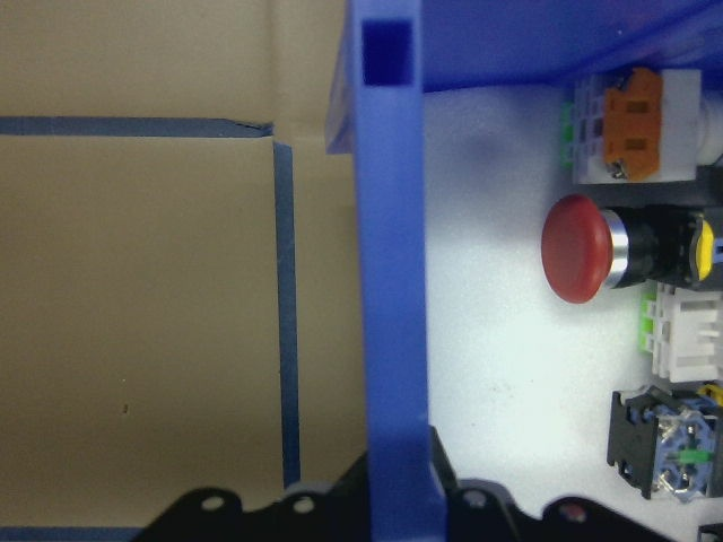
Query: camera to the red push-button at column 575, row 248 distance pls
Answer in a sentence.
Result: The z-distance from the camera to the red push-button at column 575, row 248 is 26.5 centimeters.
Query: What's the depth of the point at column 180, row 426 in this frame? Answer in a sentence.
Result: Seen from the camera, the point at column 180, row 426 lies at a depth of 29.9 centimeters.
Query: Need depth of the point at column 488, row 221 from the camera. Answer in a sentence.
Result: From the lens, the point at column 488, row 221 is about 28.3 centimeters away.
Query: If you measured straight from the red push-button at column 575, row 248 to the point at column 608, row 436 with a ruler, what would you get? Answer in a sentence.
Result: A straight line from the red push-button at column 575, row 248 to the point at column 608, row 436 would be 12.0 centimeters long.
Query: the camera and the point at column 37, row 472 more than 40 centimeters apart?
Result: No
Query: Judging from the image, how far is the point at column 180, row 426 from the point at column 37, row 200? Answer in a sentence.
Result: The vector from the point at column 180, row 426 to the point at column 37, row 200 has a length of 14.7 centimeters.
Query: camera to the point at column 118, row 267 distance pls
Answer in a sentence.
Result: Looking through the camera, the point at column 118, row 267 is about 28.5 centimeters away.
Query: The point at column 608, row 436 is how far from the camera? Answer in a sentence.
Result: Along the camera's viewing axis, the point at column 608, row 436 is 30.4 centimeters out.
